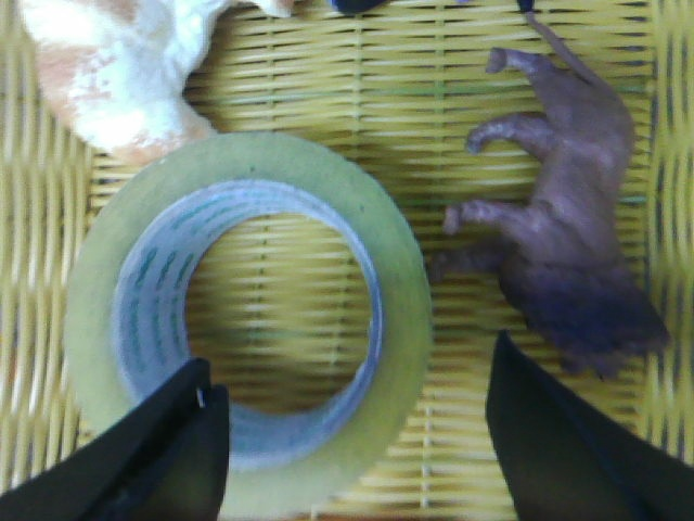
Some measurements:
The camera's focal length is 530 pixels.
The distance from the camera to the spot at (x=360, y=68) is 209mm.
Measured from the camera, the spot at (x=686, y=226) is 183mm away.
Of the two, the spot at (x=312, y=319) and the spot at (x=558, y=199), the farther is the spot at (x=312, y=319).
